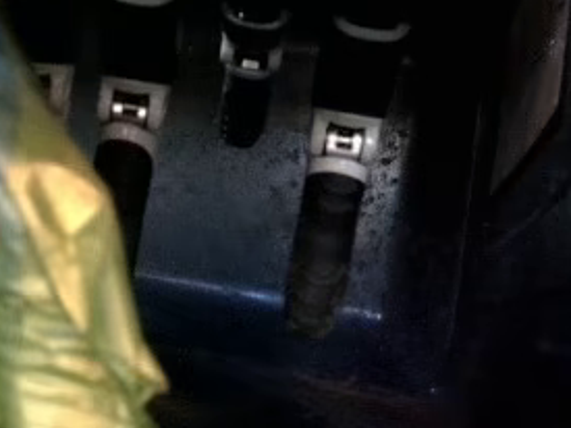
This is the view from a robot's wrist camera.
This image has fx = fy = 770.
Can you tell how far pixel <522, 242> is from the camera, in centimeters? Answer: about 17.9 cm
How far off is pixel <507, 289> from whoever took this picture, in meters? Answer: about 0.193 m
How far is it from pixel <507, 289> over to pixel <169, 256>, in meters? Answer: about 0.203 m
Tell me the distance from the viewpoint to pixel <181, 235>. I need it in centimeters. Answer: about 36.3 cm
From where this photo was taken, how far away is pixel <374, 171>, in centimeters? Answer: about 35.6 cm
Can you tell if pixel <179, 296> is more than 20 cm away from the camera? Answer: yes
